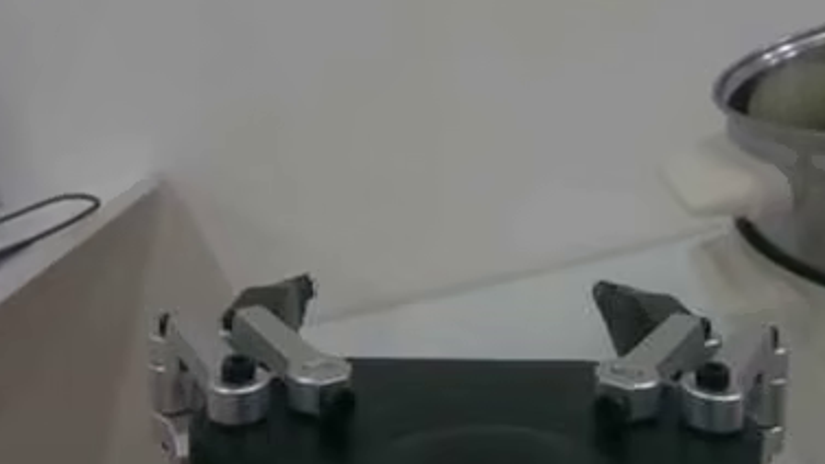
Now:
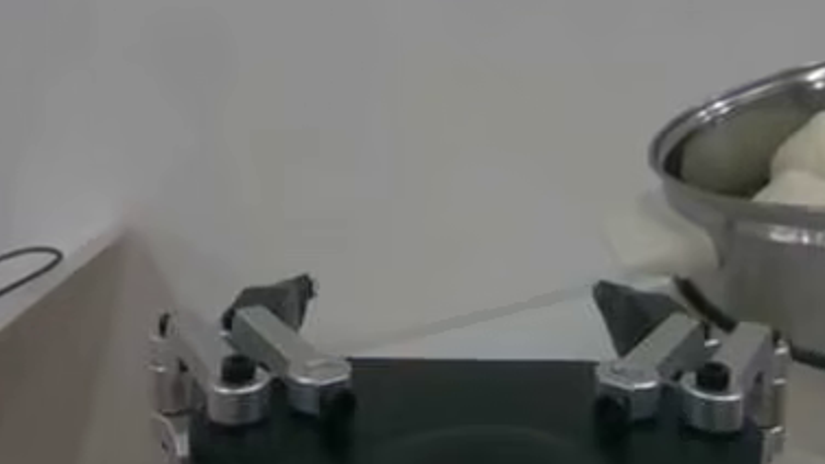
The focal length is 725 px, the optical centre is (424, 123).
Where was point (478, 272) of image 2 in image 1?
[515, 228]
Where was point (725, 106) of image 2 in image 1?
[793, 49]
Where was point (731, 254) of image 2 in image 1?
[807, 190]
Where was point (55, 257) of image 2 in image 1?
[93, 204]
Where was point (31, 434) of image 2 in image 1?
[68, 382]
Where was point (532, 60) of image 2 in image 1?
[576, 11]
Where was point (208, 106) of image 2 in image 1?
[244, 56]
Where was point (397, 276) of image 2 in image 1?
[432, 232]
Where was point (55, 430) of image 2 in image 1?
[91, 378]
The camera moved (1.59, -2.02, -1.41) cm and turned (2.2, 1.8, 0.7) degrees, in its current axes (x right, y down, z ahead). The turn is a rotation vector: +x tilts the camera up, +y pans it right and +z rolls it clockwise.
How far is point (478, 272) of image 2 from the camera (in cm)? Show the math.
In image 1: (515, 228)
Lens distortion: small
Without the rotation = (515, 228) rotated by (-2.2, -1.8, -0.7) degrees = (494, 255)
Parallax in y = 255 − 272 = -17 px
Pixels from centre = 255 − 123 = 132 px
Depth = (focal length × move down − pixels from centre × move ahead) / parallax = (725 × (-2.02) − 132 × (-1.41)) / (-17) = (-1464.5 − (-186.12)) / (-17) = -1278.38 / (-17) = 75.2 cm
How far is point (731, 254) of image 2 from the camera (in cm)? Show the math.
In image 1: (807, 190)
Lens distortion: small
Without the rotation = (807, 190) rotated by (-2.2, -1.8, -0.7) degrees = (781, 212)
Parallax in x = 781 − 731 = 50 px
Pixels from centre = 781 − 424 = 357 px
Depth = (focal length × move right − pixels from centre × move ahead) / parallax = (725 × 1.59 − 357 × (-1.41)) / 50 = (1152.75 − (-503.37)) / 50 = 1656.12 / 50 = 33.1 cm
